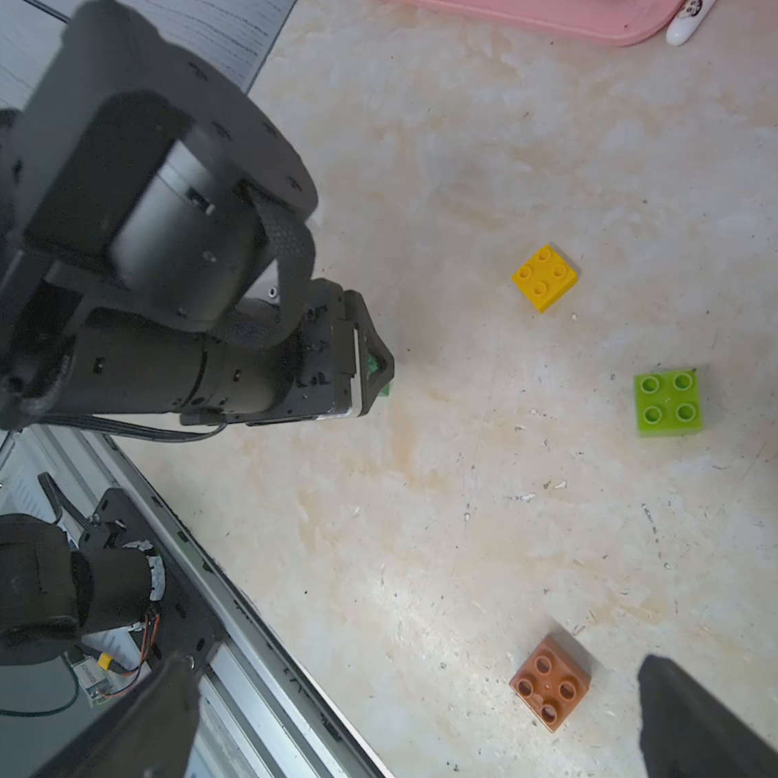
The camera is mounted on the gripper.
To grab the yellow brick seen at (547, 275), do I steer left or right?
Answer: right
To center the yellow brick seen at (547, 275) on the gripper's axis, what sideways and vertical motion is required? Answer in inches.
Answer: 3.3 to the right; 1.0 up
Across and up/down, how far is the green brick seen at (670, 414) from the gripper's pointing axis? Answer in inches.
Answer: 5.4 to the right; 1.1 down
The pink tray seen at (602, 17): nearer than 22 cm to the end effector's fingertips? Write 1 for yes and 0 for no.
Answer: 0
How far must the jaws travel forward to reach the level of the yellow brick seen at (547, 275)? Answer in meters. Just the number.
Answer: 0.249
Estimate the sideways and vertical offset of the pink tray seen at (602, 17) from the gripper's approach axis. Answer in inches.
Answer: 5.0 to the right; 6.9 up
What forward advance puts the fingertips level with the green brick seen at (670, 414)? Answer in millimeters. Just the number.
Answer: 163
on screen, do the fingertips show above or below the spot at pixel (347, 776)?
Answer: above
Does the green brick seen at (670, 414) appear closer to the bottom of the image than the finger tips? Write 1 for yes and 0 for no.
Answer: 0
